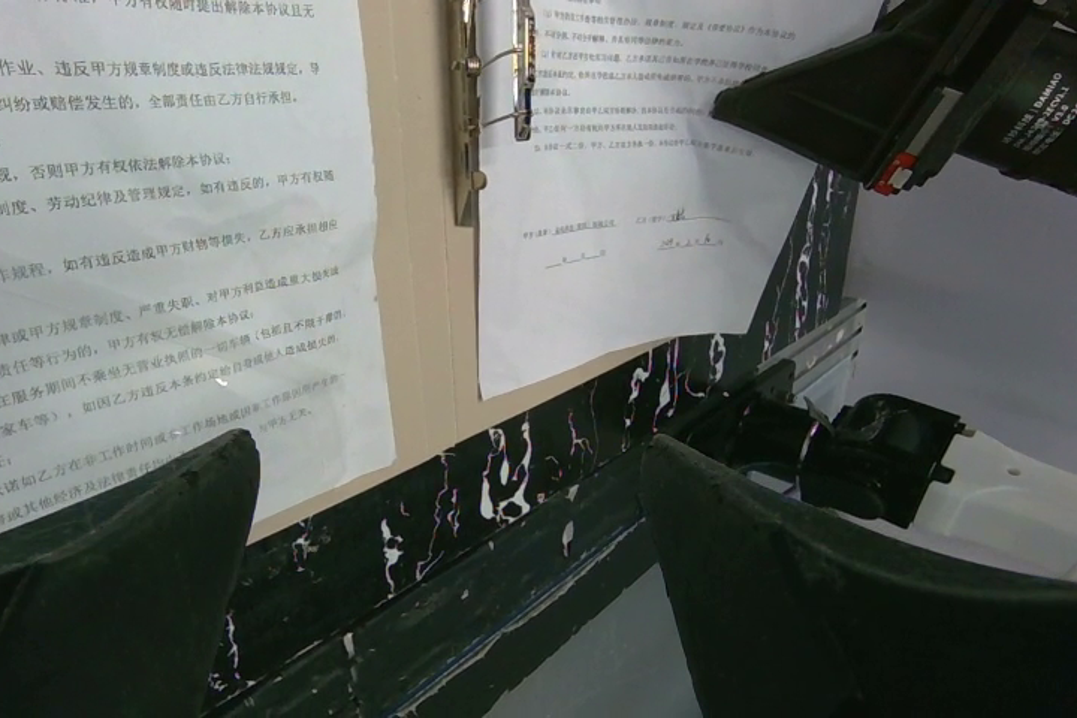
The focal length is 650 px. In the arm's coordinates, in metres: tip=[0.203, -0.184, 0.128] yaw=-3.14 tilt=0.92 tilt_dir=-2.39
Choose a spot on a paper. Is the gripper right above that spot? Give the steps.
Paper: pixel (106, 205)
Going straight down, the gripper lands at: (231, 346)
Offset right in the image ~ -0.033 m
Offset up in the image ~ 0.049 m
Image right, in the arm's axes = (cos(yaw), sin(yaw)) = (cos(-3.14), sin(-3.14)) = (-1.000, -0.002)
Image up, in the arm's axes = (-sin(yaw), cos(yaw)) = (0.002, -1.000)
Move = offset right * image right + offset up * image up = -0.033 * (-1.000, -0.002) + 0.049 * (0.002, -1.000) = (0.033, -0.049) m
Target = tip + move = (0.203, -0.184) + (0.033, -0.049) = (0.236, -0.233) m
Distance to move = sqrt(0.033**2 + (-0.049)**2) = 0.059 m
Lined up (within 0.02 m)? 0.059 >= 0.02, so no
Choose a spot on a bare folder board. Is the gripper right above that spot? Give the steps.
Bare folder board: pixel (428, 261)
Going straight down, the gripper lands at: (231, 346)
Offset right in the image ~ 0.091 m
Offset up in the image ~ 0.021 m
Image right, in the arm's axes = (cos(yaw), sin(yaw)) = (cos(-3.14), sin(-3.14)) = (-1.000, -0.002)
Image up, in the arm's axes = (-sin(yaw), cos(yaw)) = (0.002, -1.000)
Move = offset right * image right + offset up * image up = 0.091 * (-1.000, -0.002) + 0.021 * (0.002, -1.000) = (-0.091, -0.021) m
Target = tip + move = (0.203, -0.184) + (-0.091, -0.021) = (0.112, -0.205) m
Distance to move = sqrt((-0.091)**2 + (-0.021)**2) = 0.093 m
Lined up (within 0.02 m)? 0.093 >= 0.02, so no
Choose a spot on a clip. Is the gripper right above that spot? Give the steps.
Clip: pixel (462, 56)
Going straight down, the gripper lands at: (231, 346)
Offset right in the image ~ 0.104 m
Offset up in the image ~ 0.102 m
Image right, in the arm's axes = (cos(yaw), sin(yaw)) = (cos(-3.14), sin(-3.14)) = (-1.000, -0.002)
Image up, in the arm's axes = (-sin(yaw), cos(yaw)) = (0.002, -1.000)
Move = offset right * image right + offset up * image up = 0.104 * (-1.000, -0.002) + 0.102 * (0.002, -1.000) = (-0.104, -0.102) m
Target = tip + move = (0.203, -0.184) + (-0.104, -0.102) = (0.099, -0.286) m
Distance to move = sqrt((-0.104)**2 + (-0.102)**2) = 0.146 m
Lined up (within 0.02 m)? 0.146 >= 0.02, so no
